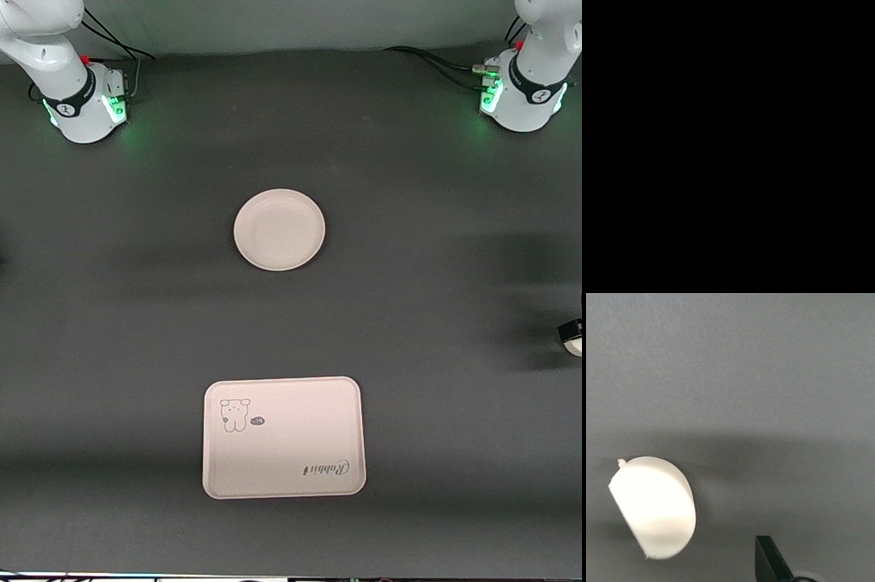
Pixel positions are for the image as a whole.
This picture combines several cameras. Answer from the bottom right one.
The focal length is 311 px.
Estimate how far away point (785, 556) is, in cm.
23.0
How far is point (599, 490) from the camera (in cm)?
21.6
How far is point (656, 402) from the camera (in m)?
0.21
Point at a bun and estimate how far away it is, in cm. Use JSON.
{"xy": [657, 506], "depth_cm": 19.2}
